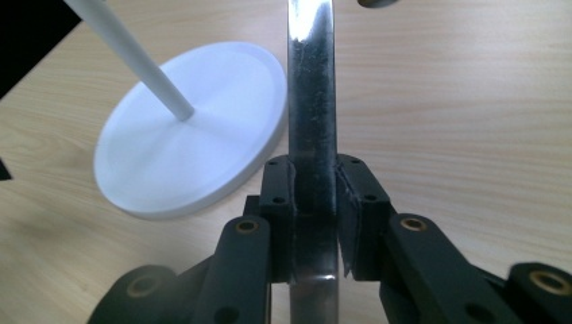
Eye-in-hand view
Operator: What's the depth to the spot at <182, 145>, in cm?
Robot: 26.4 cm.
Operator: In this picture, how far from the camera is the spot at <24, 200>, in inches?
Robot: 12.2 in.
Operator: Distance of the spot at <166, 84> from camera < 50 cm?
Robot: Yes.
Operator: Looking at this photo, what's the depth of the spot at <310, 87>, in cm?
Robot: 9.5 cm.
